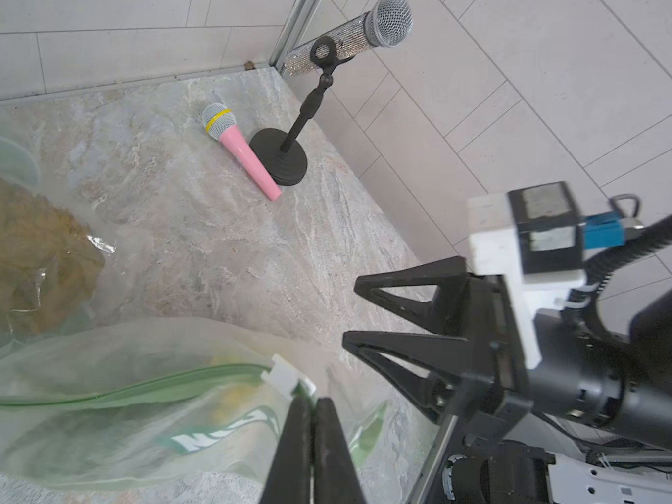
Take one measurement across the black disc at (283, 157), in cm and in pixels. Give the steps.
Actual size: about 11.3 cm
Edges: (263, 129), (300, 181)
Apparent size = sqrt((300 - 263)^2 + (181 - 129)^2) = 64 px
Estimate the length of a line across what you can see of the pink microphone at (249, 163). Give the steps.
Actual size: about 17.7 cm
Edges: (208, 106), (275, 199)
Apparent size = sqrt((275 - 208)^2 + (199 - 106)^2) = 115 px
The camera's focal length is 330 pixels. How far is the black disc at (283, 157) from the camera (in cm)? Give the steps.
Distance from the camera = focal length * actual size / apparent size = 330 * 11.3 / 64 = 58.3 cm
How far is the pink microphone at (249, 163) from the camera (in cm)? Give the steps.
Distance from the camera = focal length * actual size / apparent size = 330 * 17.7 / 115 = 50.8 cm
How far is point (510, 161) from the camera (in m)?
0.571
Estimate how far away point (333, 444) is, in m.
0.073
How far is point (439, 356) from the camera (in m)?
0.192
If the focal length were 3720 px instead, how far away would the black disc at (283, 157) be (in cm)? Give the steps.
Distance from the camera = focal length * actual size / apparent size = 3720 * 11.3 / 64 = 656.8 cm
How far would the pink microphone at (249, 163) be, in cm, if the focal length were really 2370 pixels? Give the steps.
Distance from the camera = focal length * actual size / apparent size = 2370 * 17.7 / 115 = 364.8 cm
